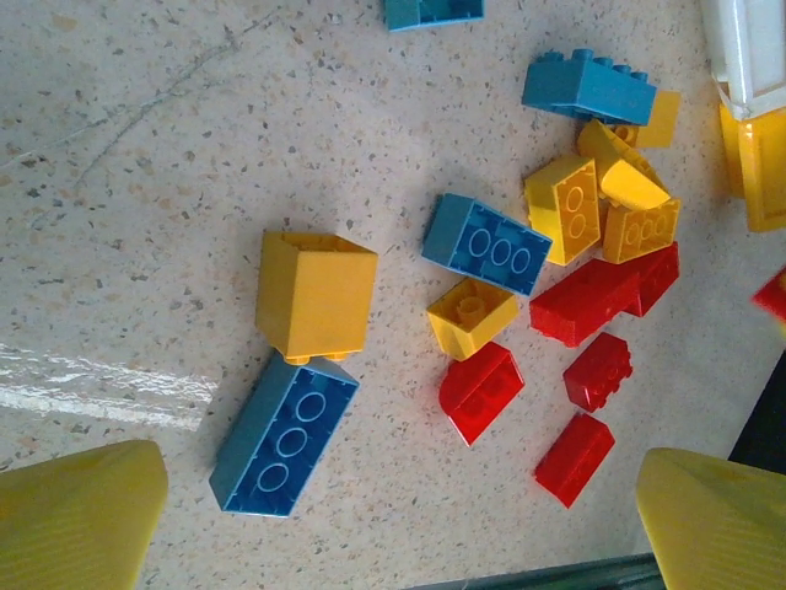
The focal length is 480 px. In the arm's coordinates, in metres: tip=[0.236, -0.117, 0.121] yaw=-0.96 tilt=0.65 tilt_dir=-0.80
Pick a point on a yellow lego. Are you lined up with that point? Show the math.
Yellow lego: pixel (315, 275)
Going straight down, the gripper lands at: (219, 298)
Gap right in the picture ≈ 0.024 m
Gap up in the picture ≈ 0.013 m
Picture right, in the arm's axes = (cos(yaw), sin(yaw)) = (cos(-0.96), sin(-0.96)) = (0.574, -0.819)
Picture up, in the arm's axes = (-sin(yaw), cos(yaw)) = (0.819, 0.574)
Move = gap right * picture right + gap up * picture up = 0.024 * (0.574, -0.819) + 0.013 * (0.819, 0.574) = (0.024, -0.012) m
Target = tip + move = (0.236, -0.117) + (0.024, -0.012) = (0.260, -0.129) m
Length of the move = sqrt(0.024^2 + (-0.012)^2) = 0.027 m
Lined up (within 0.02 m)? 0.027 >= 0.02, so no
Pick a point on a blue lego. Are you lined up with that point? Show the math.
Blue lego: pixel (296, 406)
Going straight down, the gripper lands at: (219, 298)
Gap right in the picture ≈ 0.016 m
Gap up in the picture ≈ -0.042 m
Picture right, in the arm's axes = (cos(yaw), sin(yaw)) = (cos(-0.96), sin(-0.96)) = (0.574, -0.819)
Picture up, in the arm's axes = (-sin(yaw), cos(yaw)) = (0.819, 0.574)
Move = gap right * picture right + gap up * picture up = 0.016 * (0.574, -0.819) + (-0.042) * (0.819, 0.574) = (-0.025, -0.037) m
Target = tip + move = (0.236, -0.117) + (-0.025, -0.037) = (0.211, -0.154) m
Length of the move = sqrt((-0.025)^2 + (-0.037)^2) = 0.045 m
Lined up (within 0.02 m)? 0.045 >= 0.02, so no
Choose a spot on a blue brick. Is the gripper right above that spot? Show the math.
Blue brick: pixel (585, 89)
Going straight down, the gripper lands at: (219, 298)
Gap right in the picture ≈ 0.160 m
Gap up in the picture ≈ 0.073 m
Picture right, in the arm's axes = (cos(yaw), sin(yaw)) = (cos(-0.96), sin(-0.96)) = (0.574, -0.819)
Picture up, in the arm's axes = (-sin(yaw), cos(yaw)) = (0.819, 0.574)
Move = gap right * picture right + gap up * picture up = 0.160 * (0.574, -0.819) + 0.073 * (0.819, 0.574) = (0.152, -0.089) m
Target = tip + move = (0.236, -0.117) + (0.152, -0.089) = (0.388, -0.206) m
Length of the move = sqrt(0.152^2 + (-0.089)^2) = 0.176 m
Lined up (within 0.02 m)? 0.176 >= 0.02, so no
